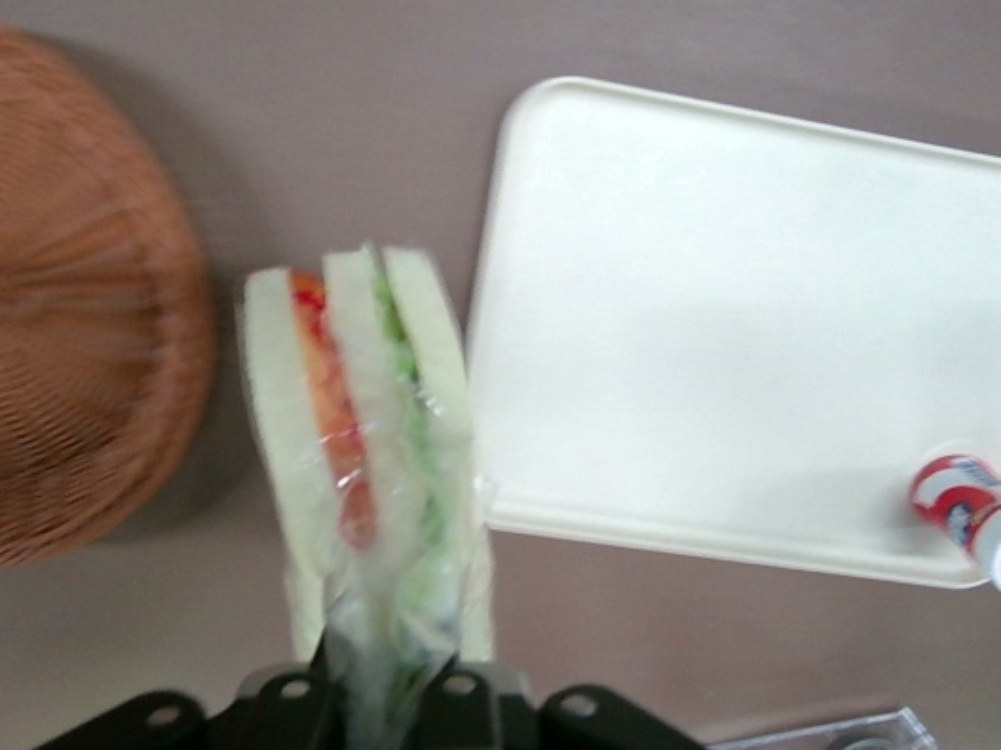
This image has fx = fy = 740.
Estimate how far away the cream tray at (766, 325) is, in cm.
45.8
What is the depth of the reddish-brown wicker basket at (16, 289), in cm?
38.7
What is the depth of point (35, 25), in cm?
37.8
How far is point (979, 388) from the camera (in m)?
0.45
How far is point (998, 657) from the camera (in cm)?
51.7
